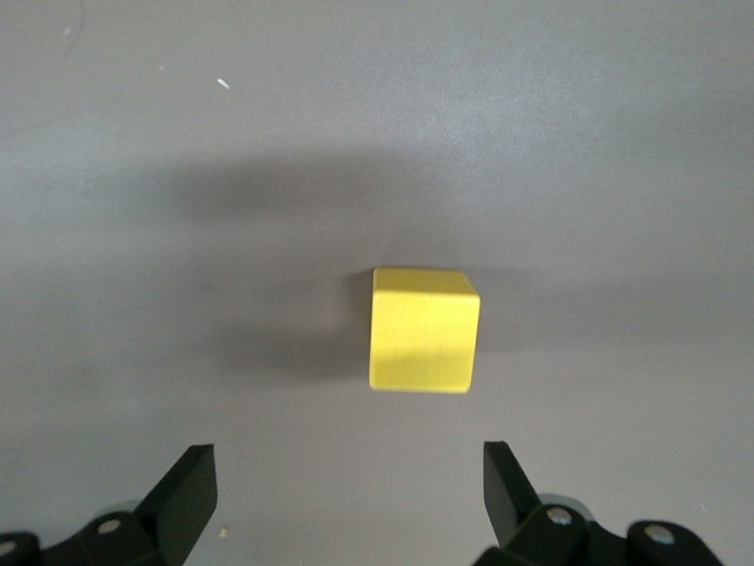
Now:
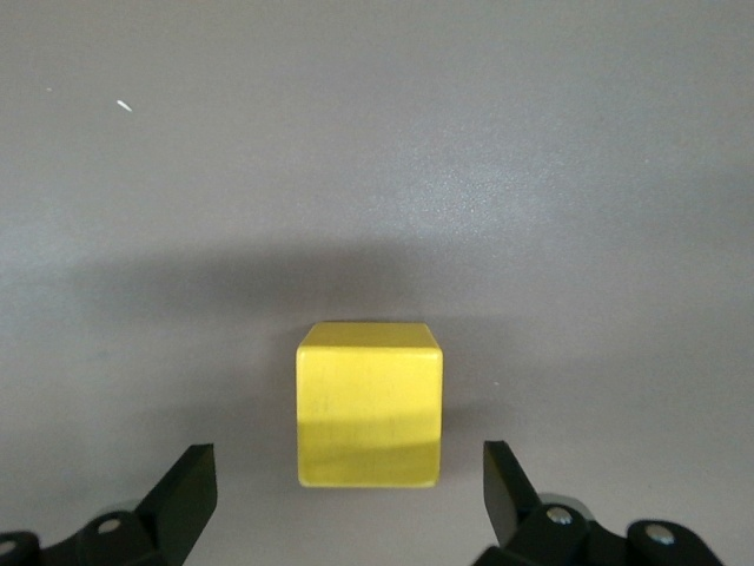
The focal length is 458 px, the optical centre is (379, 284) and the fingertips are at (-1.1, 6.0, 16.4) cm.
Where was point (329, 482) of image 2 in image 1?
[391, 385]
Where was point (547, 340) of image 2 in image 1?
[556, 288]
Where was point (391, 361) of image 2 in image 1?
[443, 304]
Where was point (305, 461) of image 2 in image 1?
[375, 373]
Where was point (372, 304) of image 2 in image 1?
[420, 252]
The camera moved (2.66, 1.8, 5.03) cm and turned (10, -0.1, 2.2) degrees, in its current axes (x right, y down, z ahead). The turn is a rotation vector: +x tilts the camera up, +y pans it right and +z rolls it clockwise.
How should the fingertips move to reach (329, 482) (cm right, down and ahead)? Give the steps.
Match in image 1: (391, 385)
Lens distortion: small
Corrected for the turn = (391, 385) rotated by (-10, 0.1, -2.2) degrees = (398, 473)
Shift in x = 398 − 329 = 69 px
Pixels from centre = 398 − 379 = 19 px
Depth = (focal length × move right − pixels from centre × move ahead) ÷ shift = (458 × 2.66 − 19 × 5.03) ÷ 69 = (1218.28 − 95.57) ÷ 69 = 1122.71 ÷ 69 = 16.3 cm
Right of the camera = (x − centre x) × depth ÷ focal length = (329 − 379) × 16.3 ÷ 458 = -1.8 cm
Down from the camera = (y − centre y) × depth ÷ focal length = (482 − 284) × 16.3 ÷ 458 = 7.0 cm
From the fingertips = (right, down, depth) − fingertips = (-1.8, 7.0, 16.3) − (-1.1, 6.0, 16.4) = (-0.7, 1.0, -0.1) cm
Between the fingers? maybe
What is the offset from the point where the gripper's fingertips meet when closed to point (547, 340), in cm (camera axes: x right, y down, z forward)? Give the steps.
Match in image 1: (556, 288)
Lens distortion: small
Corrected for the turn = (556, 288) rotated by (-10, 0.1, -2.2) degrees = (561, 362)
Shift in y = 362 − 340 = 22 px
Pixels from centre = 362 − 284 = 78 px
Depth = (focal length × move down − pixels from centre × move ahead) ÷ shift = (458 × 1.8 − 78 × 5.03) ÷ 22 = (824.4 − 392.34) ÷ 22 = 432.06 ÷ 22 = 19.6 cm
Right of the camera = (x − centre x) × depth ÷ focal length = (547 − 379) × 19.6 ÷ 458 = 7.2 cm
Down from the camera = (y − centre y) × depth ÷ focal length = (340 − 284) × 19.6 ÷ 458 = 2.4 cm
From the fingertips = (right, down, depth) − fingertips = (7.2, 2.4, 19.6) − (-1.1, 6.0, 16.4) = (8.3, -3.6, 3.2) cm
Between the fingers? no
